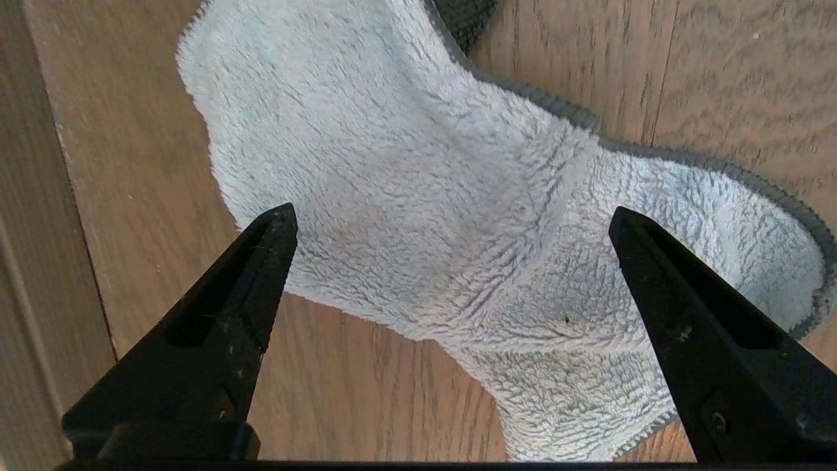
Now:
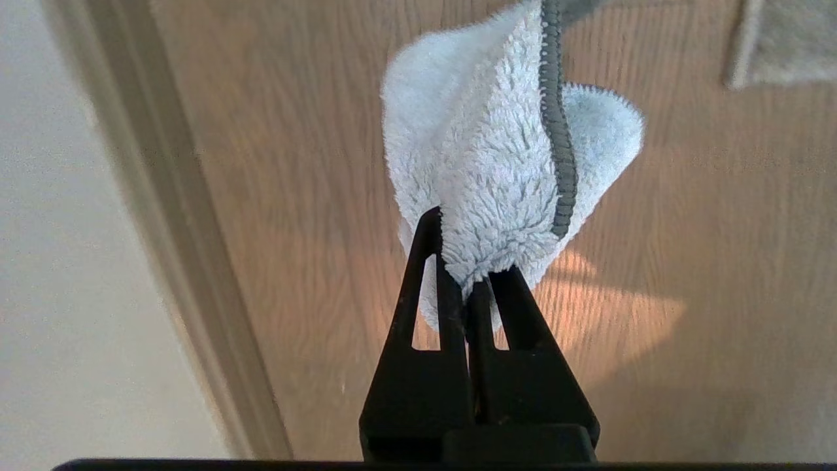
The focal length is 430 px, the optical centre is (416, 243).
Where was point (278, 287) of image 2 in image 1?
out of view
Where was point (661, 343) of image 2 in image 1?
out of view
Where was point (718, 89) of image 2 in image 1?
out of view
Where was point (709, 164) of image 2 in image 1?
out of view
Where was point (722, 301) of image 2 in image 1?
out of view
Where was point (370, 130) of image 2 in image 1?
[392, 376]
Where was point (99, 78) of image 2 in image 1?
out of view
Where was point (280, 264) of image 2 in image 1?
out of view
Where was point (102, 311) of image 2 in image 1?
out of view
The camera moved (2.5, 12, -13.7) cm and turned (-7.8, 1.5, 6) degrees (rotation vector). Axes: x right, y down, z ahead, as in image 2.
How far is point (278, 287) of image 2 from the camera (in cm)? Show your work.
Same point in image 1: out of view, so can't triangulate
Estimated depth ≈ 41.3 cm
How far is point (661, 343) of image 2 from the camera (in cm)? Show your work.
Same point in image 1: out of view, so can't triangulate
Estimated depth ≈ 39.1 cm
